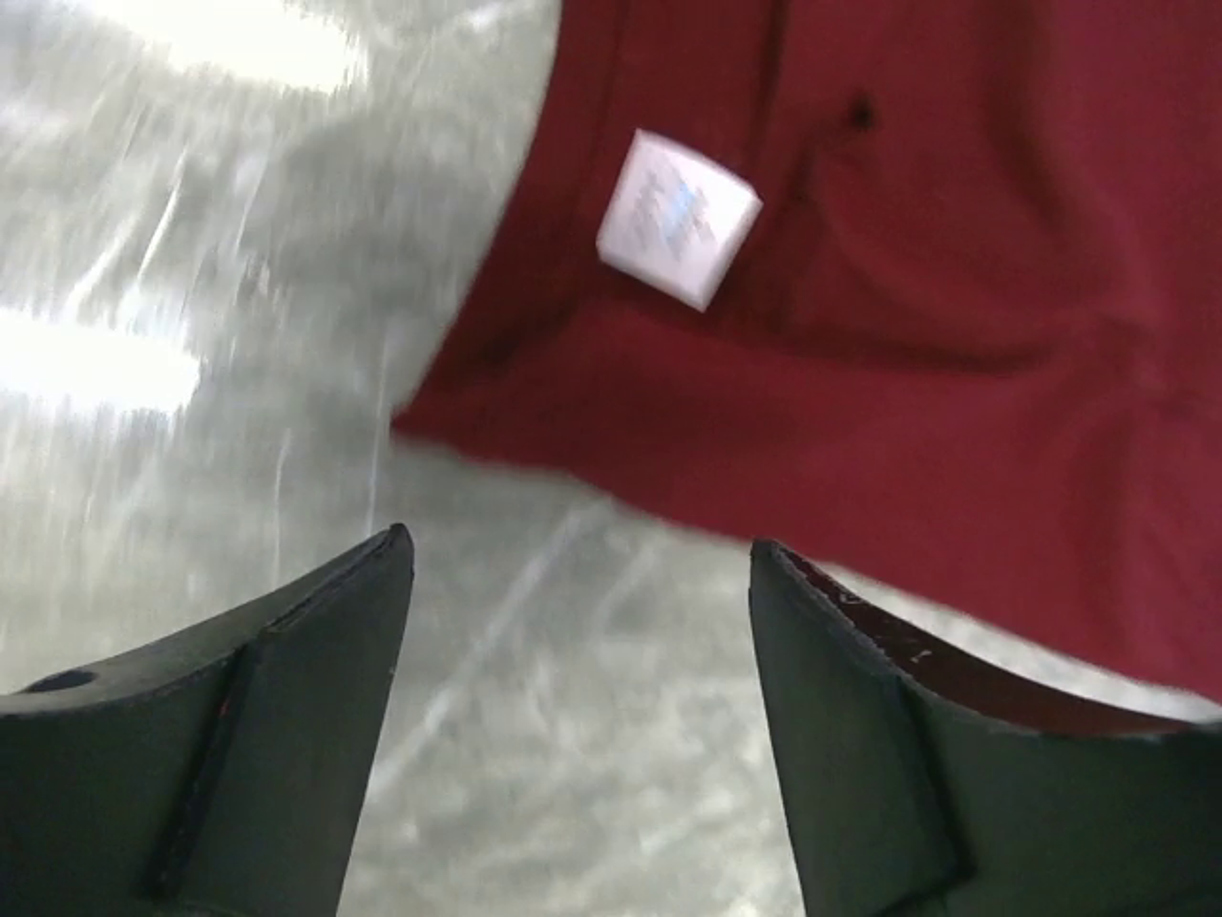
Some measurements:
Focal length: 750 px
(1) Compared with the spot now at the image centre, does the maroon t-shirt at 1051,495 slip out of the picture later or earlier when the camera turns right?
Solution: later
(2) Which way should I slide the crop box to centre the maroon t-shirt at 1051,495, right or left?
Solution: right
